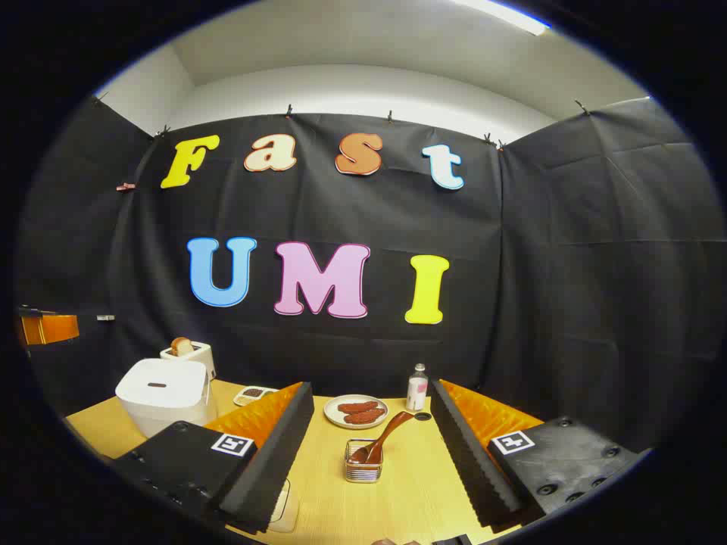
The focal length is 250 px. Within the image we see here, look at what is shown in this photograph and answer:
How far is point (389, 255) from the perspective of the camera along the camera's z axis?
0.927m

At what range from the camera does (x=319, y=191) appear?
886 millimetres

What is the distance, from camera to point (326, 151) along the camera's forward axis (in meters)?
0.910

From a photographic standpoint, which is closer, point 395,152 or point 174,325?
point 174,325

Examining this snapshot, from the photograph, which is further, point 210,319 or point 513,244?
point 513,244

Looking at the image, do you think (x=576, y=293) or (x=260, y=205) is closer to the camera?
(x=576, y=293)

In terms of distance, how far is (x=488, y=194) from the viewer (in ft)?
3.418

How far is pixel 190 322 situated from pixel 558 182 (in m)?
1.665

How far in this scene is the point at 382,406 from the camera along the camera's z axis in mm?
663

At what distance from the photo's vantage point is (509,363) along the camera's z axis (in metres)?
0.810

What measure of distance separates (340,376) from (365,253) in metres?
0.552

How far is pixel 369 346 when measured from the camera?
889 mm

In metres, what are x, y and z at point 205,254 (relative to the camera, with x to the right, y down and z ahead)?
(-0.626, -0.084, 0.812)

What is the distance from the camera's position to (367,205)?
930mm

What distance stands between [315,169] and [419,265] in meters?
0.610

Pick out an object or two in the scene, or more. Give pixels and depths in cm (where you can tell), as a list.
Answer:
- wire chopstick holder (363,470)
- wooden spoon (385,436): 38.3 cm

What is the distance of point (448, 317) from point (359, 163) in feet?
2.701

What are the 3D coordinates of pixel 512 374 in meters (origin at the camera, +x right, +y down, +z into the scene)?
(0.607, 0.472, 0.774)
